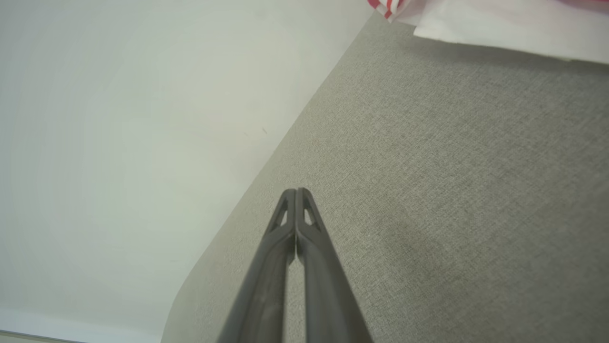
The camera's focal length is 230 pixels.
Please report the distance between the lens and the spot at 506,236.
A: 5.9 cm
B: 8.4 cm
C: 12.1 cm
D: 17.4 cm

C: 12.1 cm

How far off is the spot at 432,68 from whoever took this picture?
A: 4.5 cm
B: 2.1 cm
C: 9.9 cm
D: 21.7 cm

D: 21.7 cm

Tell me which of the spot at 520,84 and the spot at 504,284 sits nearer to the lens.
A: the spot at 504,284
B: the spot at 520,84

A: the spot at 504,284

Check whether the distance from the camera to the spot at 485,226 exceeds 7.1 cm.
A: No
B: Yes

B: Yes

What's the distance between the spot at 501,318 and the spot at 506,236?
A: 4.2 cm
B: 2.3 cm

A: 4.2 cm

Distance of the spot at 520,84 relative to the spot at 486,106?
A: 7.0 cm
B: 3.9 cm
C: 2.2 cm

C: 2.2 cm

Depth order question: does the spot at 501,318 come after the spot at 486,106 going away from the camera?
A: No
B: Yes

A: No

